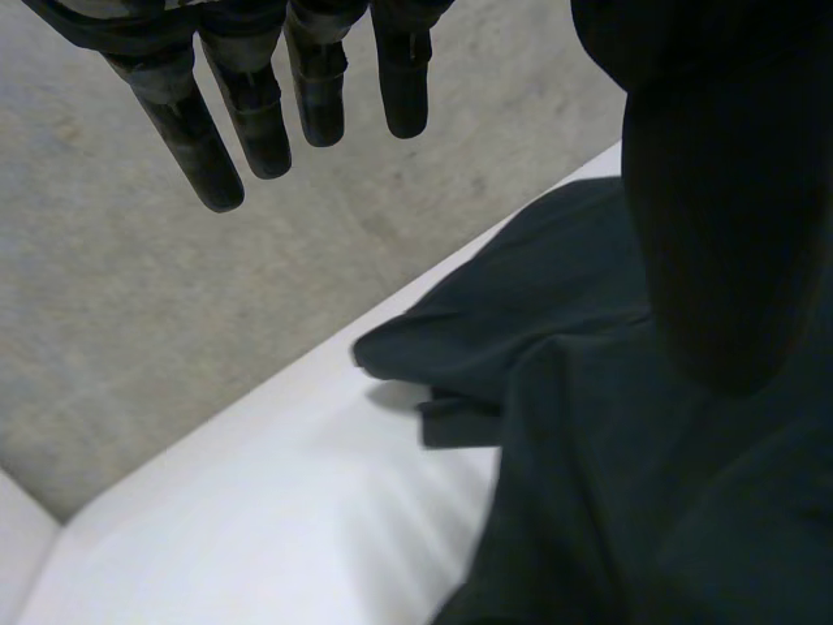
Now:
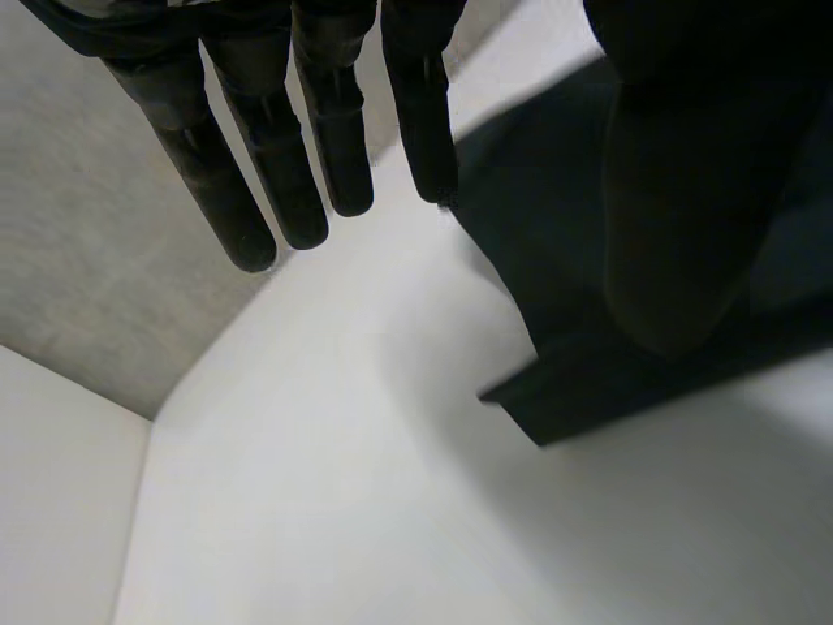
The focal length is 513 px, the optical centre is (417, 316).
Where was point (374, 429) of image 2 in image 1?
[246, 551]
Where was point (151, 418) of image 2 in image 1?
[63, 523]
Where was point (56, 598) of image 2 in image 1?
out of view
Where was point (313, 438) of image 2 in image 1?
[201, 553]
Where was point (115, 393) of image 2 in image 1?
[39, 494]
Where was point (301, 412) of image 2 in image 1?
[198, 532]
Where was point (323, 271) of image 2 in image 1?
[250, 424]
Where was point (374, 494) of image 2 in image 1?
[231, 596]
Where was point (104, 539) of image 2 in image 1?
out of view
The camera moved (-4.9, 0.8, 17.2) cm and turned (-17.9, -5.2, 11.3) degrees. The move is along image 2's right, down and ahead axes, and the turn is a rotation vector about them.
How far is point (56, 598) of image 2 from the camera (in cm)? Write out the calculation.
In image 1: out of view, so can't triangulate
Depth ≈ 36.5 cm
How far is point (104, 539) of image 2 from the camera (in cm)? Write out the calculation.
In image 1: out of view, so can't triangulate
Depth ≈ 43.0 cm
